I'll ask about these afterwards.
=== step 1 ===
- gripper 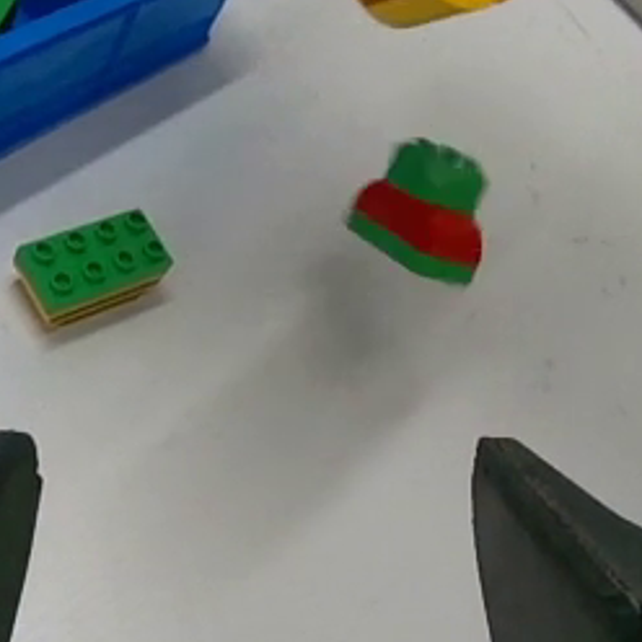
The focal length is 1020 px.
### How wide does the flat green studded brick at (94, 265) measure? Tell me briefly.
The breadth of the flat green studded brick at (94, 265) is about 0.037 meters.

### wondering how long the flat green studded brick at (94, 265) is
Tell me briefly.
At full length, the flat green studded brick at (94, 265) measures close to 0.067 meters.

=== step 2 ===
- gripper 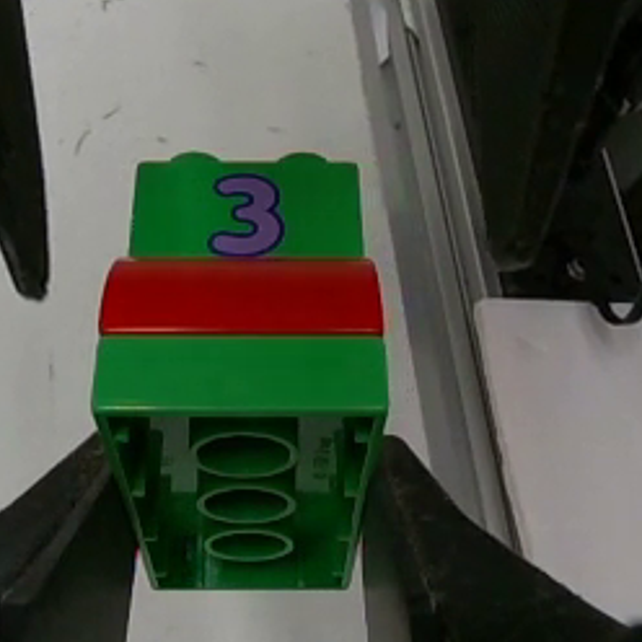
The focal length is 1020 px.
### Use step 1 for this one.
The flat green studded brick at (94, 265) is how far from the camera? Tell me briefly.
The distance from the camera to the flat green studded brick at (94, 265) is 0.444 meters.

